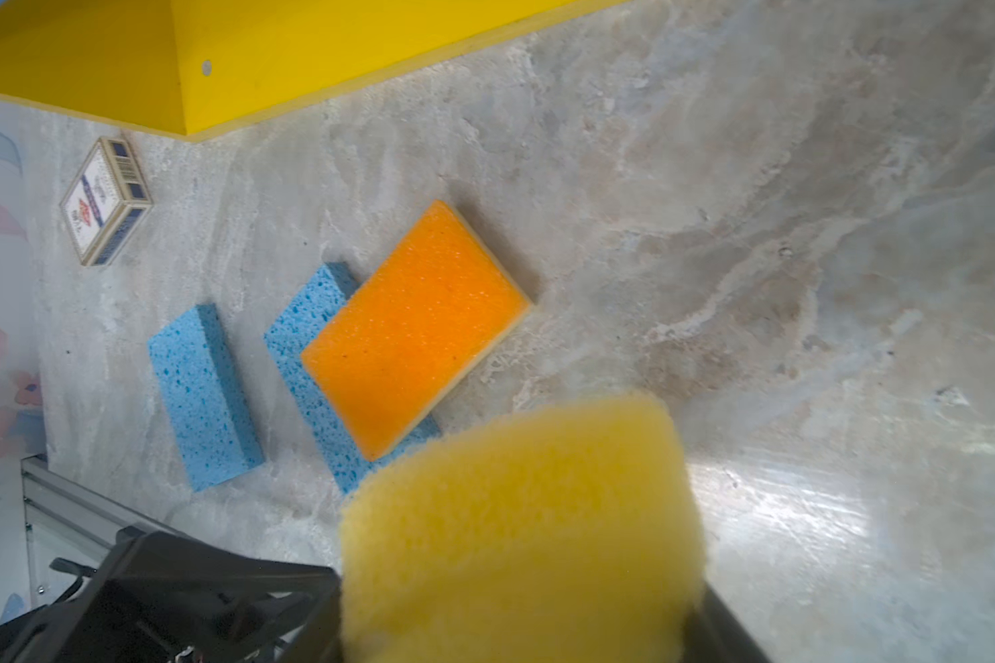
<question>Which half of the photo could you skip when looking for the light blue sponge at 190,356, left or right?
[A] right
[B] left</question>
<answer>A</answer>
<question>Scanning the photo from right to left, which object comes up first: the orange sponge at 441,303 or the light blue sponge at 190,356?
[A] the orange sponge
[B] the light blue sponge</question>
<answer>A</answer>
